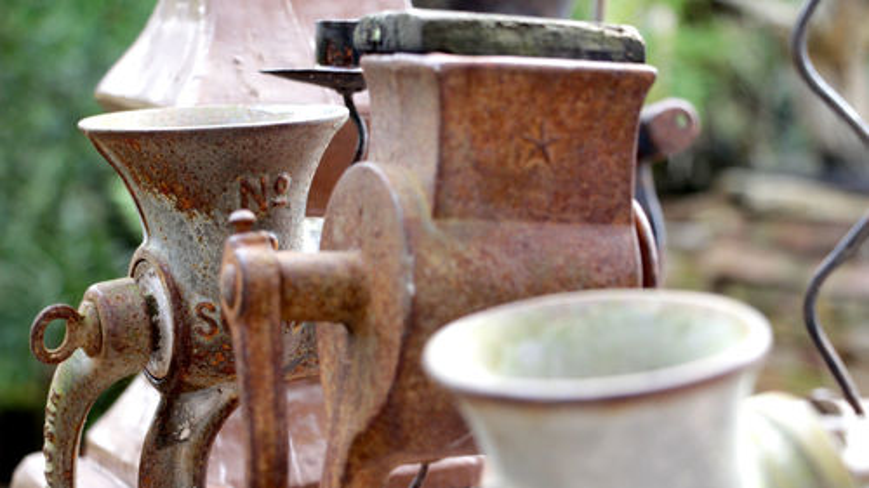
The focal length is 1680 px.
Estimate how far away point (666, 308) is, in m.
0.47
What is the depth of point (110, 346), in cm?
61.9
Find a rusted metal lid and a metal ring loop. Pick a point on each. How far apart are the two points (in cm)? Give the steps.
Rusted metal lid: at (497, 37), depth ≈ 54.5 cm
Metal ring loop: at (44, 325), depth ≈ 61.8 cm
Gap in the image plane ≈ 19.0 cm
Depth gap = 61.8 − 54.5 = 7.3 cm
Straight-line distance = √(gap in the image plane² + depth gap²) = √(19.0² + 7.3²) = 20.4 cm
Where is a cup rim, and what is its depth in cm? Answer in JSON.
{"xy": [603, 384], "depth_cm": 42.8}
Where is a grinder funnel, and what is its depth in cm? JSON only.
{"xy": [207, 193], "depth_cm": 61.6}
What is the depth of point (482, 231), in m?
0.54
